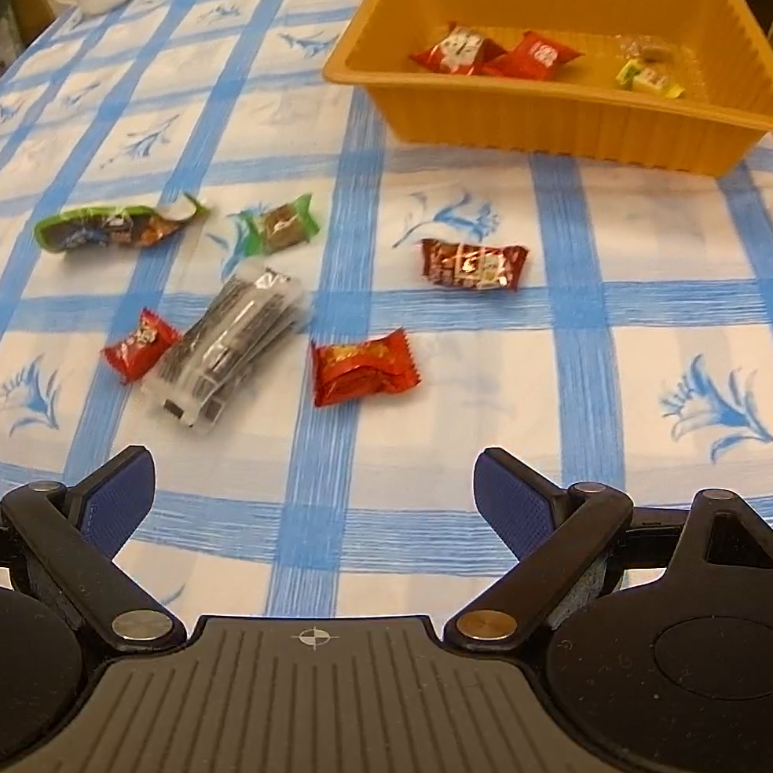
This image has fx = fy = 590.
which one closer to camera, the red candy at x=361, y=368 or the orange tray at x=566, y=130?
red candy
How long is the red candy at x=361, y=368, measured along its longest visible side? Use mm. Leave out the unit.
46
Q: distance between the orange tray at x=566, y=130 and the red candy at x=361, y=368? Use mm. Leave out the unit.
183
